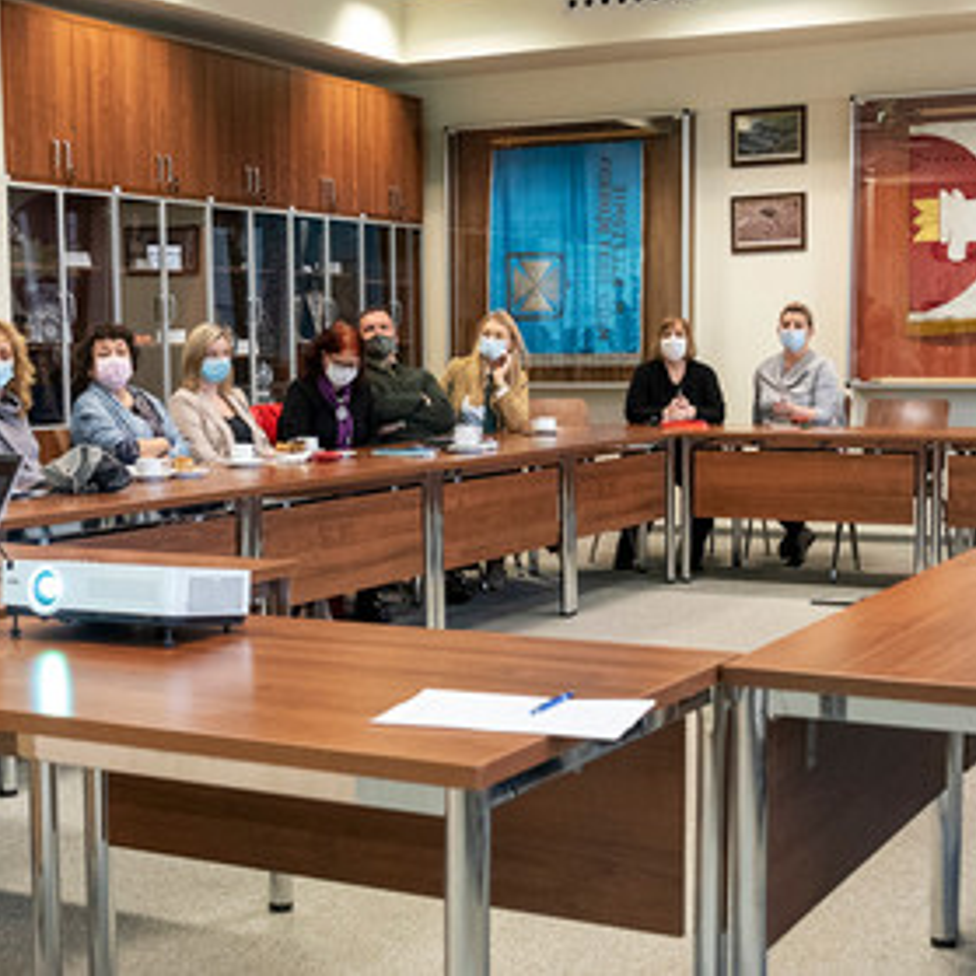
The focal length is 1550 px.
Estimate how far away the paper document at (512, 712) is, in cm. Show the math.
Endpoints: (394, 705), (643, 723)
True size ≈ 28.2 cm
Size in the image = sqrt((643 - 394)^2 + (723 - 705)^2) = 250 px
Depth = focal length * true size / size in the image = 1550 * 28.2 / 250 = 174.8 cm
